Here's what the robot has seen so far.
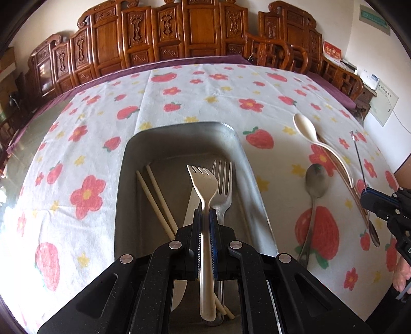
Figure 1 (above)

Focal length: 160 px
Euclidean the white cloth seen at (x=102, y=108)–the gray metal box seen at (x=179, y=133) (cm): 28.8
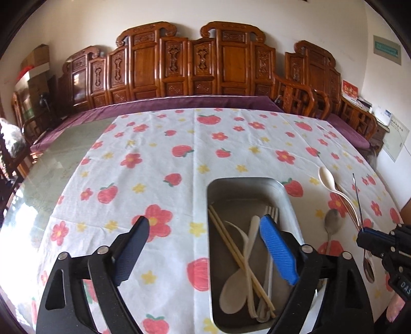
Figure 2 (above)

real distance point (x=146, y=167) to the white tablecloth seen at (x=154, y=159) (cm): 2.8
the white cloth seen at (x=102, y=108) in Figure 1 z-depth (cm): 31.0
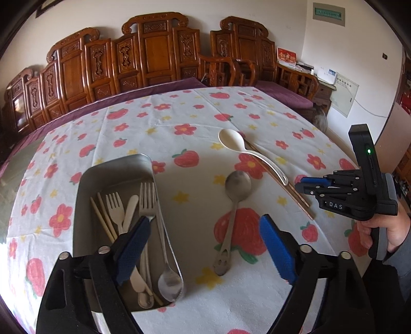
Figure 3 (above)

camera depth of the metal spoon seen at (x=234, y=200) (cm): 23.9
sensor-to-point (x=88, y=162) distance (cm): 28.8
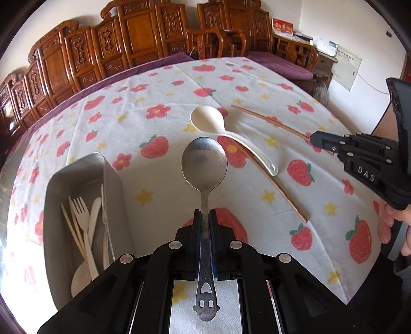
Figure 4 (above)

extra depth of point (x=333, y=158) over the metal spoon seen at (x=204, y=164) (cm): 8.5
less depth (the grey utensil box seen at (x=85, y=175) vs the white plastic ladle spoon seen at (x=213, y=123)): grey utensil box
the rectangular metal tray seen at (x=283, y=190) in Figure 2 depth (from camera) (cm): 22.2
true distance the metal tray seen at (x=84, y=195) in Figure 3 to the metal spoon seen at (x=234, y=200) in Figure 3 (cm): 23.6
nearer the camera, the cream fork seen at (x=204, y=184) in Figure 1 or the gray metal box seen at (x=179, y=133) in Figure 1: cream fork
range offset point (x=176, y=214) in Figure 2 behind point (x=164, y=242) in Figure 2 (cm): 3.7
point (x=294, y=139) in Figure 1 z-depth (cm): 24.5
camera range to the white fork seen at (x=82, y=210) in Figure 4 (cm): 17.3
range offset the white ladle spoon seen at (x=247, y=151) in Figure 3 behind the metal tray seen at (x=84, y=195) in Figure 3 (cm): 11.4
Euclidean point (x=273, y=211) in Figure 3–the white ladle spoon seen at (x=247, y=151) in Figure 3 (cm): 13.1
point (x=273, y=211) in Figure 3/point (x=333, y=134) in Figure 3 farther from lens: point (x=333, y=134) in Figure 3
